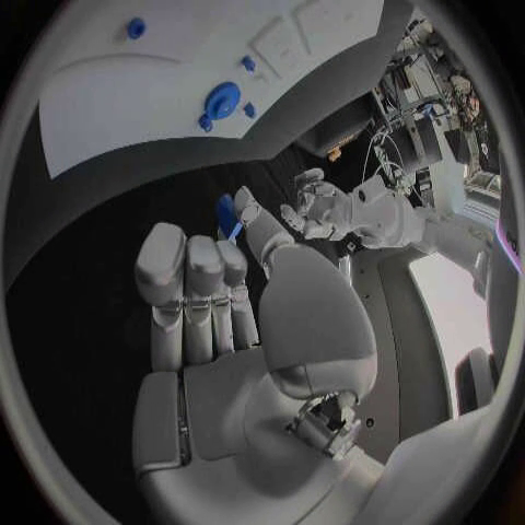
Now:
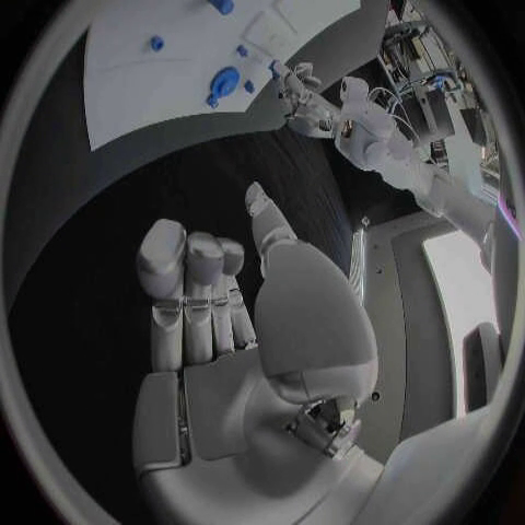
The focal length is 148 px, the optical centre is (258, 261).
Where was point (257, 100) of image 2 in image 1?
[256, 126]
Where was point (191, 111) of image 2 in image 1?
[180, 132]
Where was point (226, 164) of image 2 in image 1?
[216, 192]
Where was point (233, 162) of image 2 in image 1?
[223, 190]
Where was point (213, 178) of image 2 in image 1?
[202, 207]
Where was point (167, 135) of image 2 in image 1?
[150, 159]
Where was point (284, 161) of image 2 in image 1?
[274, 190]
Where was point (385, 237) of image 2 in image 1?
[371, 261]
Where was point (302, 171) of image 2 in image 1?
[291, 200]
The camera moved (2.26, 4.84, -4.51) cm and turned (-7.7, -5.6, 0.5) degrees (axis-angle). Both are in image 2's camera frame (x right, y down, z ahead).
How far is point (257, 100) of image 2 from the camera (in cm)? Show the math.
Match in image 1: (256, 126)
Lens distortion: too large to triangulate
Depth by eye ≈ 32.9 cm
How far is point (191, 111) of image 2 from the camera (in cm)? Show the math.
Match in image 1: (180, 132)
Lens distortion: too large to triangulate
Depth by eye ≈ 21.6 cm
